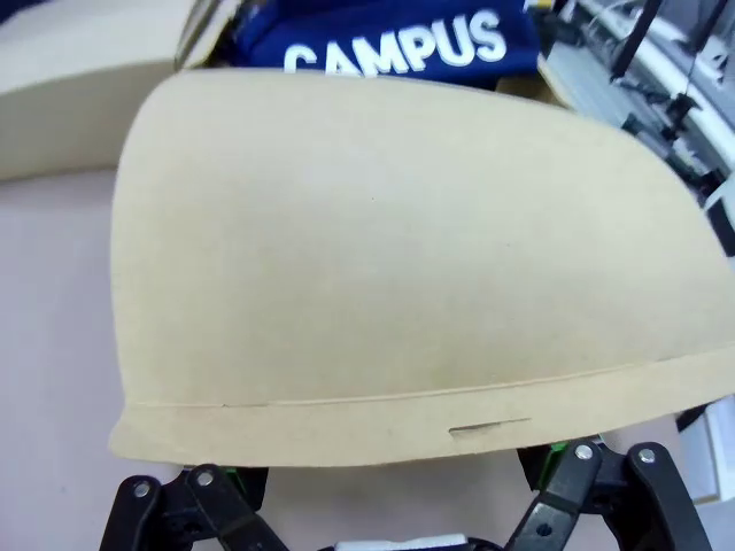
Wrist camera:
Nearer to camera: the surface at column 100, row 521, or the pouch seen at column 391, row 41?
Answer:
The surface at column 100, row 521
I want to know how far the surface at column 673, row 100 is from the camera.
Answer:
61.9cm
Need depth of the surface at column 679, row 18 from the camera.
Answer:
97.0cm
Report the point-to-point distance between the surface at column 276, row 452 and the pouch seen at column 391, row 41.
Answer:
23.2cm
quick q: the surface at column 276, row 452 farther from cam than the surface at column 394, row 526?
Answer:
No
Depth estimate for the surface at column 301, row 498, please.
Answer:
17.5cm
